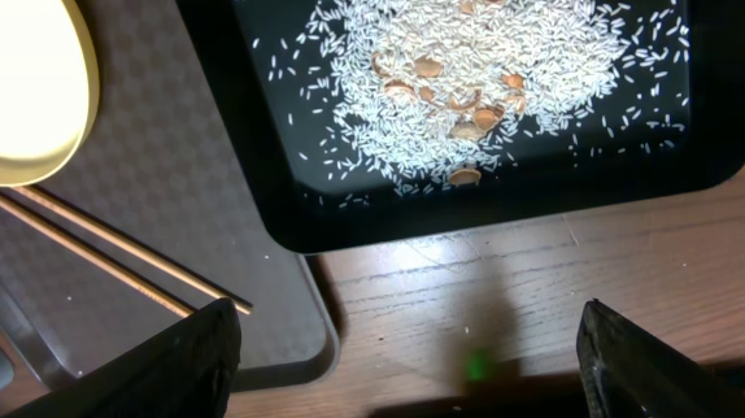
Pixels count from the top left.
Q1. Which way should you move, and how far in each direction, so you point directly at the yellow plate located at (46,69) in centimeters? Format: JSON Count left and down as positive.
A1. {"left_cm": 24.6, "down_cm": -2.3}

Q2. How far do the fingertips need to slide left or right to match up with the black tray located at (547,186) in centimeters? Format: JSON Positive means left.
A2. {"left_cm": -8.8}

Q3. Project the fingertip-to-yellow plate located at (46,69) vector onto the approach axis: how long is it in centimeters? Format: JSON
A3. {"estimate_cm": 21.7}

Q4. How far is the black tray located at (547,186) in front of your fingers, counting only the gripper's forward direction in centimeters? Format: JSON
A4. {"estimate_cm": 16.6}

